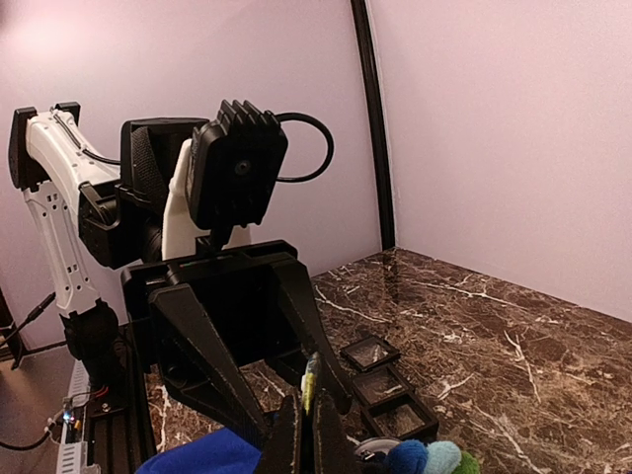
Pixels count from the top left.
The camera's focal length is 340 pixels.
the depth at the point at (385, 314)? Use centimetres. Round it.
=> approx. 60 cm
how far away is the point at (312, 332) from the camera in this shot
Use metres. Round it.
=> approx. 0.15 m
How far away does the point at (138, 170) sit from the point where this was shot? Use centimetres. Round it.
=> approx. 22 cm
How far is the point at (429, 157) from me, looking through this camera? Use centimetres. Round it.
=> approx. 77 cm
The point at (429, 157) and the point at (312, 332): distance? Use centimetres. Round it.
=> approx. 72 cm
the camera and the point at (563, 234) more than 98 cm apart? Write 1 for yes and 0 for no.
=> 0
